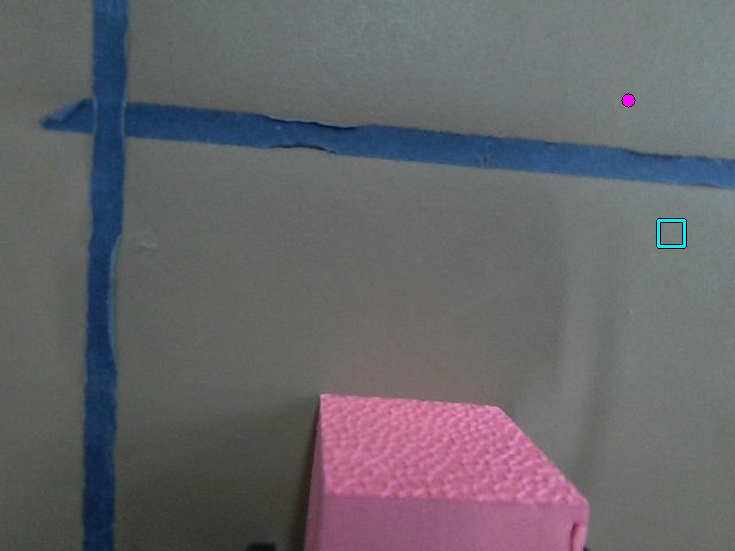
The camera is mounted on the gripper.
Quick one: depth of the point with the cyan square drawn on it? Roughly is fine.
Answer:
~0.18m
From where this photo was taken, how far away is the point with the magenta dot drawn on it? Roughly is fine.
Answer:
~0.17m
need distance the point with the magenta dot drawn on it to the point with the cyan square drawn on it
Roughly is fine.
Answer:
~0.05m
